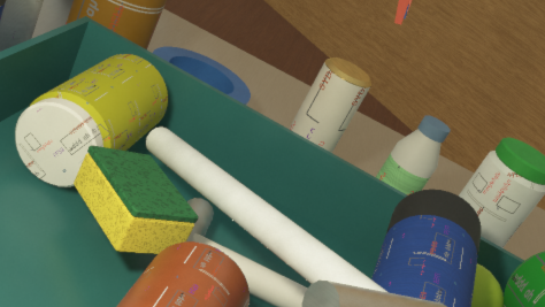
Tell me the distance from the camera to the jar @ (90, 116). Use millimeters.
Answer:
576 millimeters
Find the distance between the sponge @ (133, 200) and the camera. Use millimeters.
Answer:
514 millimeters
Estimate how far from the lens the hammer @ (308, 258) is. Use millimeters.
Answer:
466 millimeters
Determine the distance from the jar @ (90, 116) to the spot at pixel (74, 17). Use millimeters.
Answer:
231 millimeters
